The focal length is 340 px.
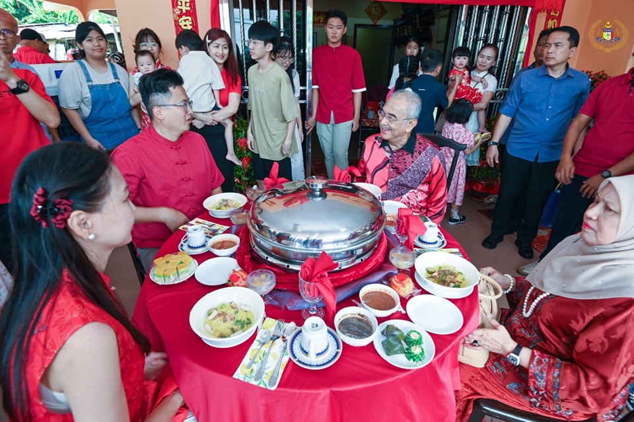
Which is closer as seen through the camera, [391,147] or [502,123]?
[391,147]

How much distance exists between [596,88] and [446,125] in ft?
5.05

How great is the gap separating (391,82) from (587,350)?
454 centimetres

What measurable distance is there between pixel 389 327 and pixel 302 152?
3.49 metres

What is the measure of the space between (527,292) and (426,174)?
0.98 meters

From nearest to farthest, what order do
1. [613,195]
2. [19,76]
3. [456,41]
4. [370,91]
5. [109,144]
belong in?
[613,195]
[19,76]
[109,144]
[456,41]
[370,91]

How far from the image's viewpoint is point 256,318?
1.25 meters

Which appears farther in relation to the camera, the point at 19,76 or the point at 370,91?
the point at 370,91

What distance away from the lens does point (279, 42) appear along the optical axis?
3.79 metres

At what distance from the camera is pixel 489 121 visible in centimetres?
492

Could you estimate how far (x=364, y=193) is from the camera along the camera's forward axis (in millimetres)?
1674

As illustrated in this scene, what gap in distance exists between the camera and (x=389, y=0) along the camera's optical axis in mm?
3994

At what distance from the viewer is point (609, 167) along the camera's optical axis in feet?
8.74

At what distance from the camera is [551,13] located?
5.02 meters

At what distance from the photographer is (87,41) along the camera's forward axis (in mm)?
3115

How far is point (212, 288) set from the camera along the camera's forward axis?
1425mm

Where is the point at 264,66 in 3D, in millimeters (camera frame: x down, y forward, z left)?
(-1510, 3510, 548)

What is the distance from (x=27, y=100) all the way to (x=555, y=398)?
11.1ft

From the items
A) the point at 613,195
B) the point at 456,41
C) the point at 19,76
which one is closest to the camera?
the point at 613,195

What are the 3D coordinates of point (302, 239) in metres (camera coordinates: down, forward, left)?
(0.11, 1.34, 0.06)

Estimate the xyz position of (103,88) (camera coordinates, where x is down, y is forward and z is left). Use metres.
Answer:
(-1.18, 3.24, 2.06)

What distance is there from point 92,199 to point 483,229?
159 inches
